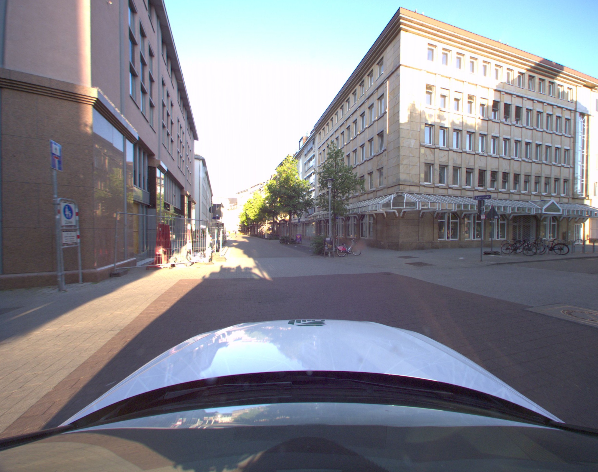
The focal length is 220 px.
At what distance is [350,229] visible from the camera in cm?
2387

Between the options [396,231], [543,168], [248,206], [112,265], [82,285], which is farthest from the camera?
[248,206]

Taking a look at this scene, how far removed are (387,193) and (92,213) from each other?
17.5 meters

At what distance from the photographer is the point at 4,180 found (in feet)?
19.3

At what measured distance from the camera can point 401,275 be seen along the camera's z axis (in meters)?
8.02

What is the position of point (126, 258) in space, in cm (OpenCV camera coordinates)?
(-655, 85, 869)

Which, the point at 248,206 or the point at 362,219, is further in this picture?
the point at 248,206

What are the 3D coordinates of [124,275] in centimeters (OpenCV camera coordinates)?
(-579, 128, 759)

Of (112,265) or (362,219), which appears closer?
(112,265)

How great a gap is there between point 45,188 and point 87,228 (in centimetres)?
132

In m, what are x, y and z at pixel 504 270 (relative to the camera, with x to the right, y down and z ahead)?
(8.18, 1.35, 8.75)

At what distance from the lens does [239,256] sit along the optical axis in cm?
1397

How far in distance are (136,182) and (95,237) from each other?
16.9 feet

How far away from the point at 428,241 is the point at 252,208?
43984 millimetres

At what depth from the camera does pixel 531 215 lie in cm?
2088

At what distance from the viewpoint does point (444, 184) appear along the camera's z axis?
17.9m

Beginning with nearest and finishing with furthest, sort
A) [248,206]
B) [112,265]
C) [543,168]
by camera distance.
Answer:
1. [112,265]
2. [543,168]
3. [248,206]

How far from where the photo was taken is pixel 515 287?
6022mm

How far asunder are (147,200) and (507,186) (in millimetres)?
28394

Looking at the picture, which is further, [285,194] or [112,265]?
[285,194]

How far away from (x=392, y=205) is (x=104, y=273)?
17.1m

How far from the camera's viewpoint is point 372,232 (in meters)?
19.9

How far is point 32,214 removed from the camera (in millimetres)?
6067
